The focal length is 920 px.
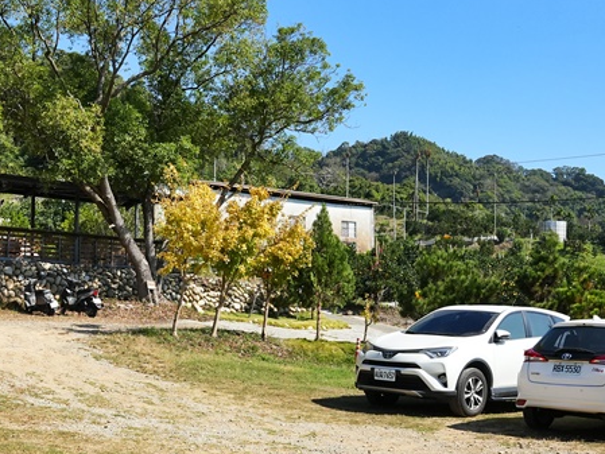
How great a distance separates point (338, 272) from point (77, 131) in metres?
9.50

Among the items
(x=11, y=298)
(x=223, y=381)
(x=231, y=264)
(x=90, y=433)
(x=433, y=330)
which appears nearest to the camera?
(x=90, y=433)

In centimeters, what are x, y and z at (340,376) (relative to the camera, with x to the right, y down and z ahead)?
(78, 317, 1955)

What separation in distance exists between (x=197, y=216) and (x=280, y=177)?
53.0 feet

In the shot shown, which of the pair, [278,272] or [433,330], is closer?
[433,330]

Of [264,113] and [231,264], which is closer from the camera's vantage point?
[231,264]

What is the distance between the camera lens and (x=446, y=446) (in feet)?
35.4

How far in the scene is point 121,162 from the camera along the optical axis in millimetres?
30618

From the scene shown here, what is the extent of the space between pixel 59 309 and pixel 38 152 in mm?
5644

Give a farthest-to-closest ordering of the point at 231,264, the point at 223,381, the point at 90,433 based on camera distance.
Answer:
the point at 231,264
the point at 223,381
the point at 90,433

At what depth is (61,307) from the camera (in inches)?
1141

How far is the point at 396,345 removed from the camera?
1390 centimetres

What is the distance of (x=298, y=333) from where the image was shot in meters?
28.5

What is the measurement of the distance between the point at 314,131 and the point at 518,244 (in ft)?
153

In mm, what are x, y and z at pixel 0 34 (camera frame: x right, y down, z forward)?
(-10412, -6661, 31229)

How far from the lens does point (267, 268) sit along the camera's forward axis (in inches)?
879

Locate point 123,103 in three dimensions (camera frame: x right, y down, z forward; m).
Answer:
(-6.16, -4.26, 31.40)

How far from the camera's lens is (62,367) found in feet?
54.7

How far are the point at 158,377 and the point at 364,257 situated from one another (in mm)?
28601

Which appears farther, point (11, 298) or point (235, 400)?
point (11, 298)

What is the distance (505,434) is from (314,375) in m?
7.73

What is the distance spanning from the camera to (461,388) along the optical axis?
531 inches

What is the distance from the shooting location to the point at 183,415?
12.7m
